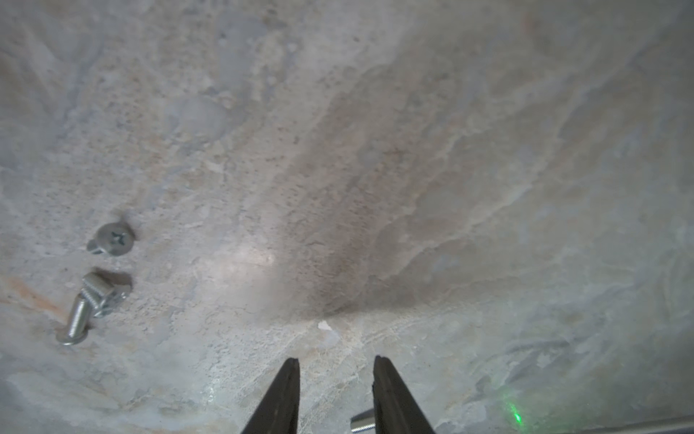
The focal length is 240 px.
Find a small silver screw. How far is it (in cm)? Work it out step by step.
Position in the image: (73, 333)
Edge pixels: (66, 345), (88, 302)
Apparent size = √((88 - 66)² + (345 - 302)²) = 48 px
True size ≈ 2.1 cm
Depth = focal length × true size / apparent size = 240 × 2.1 / 48 = 10.5 cm
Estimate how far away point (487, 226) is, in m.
0.102
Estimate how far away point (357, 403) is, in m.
0.138
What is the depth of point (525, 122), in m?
0.088
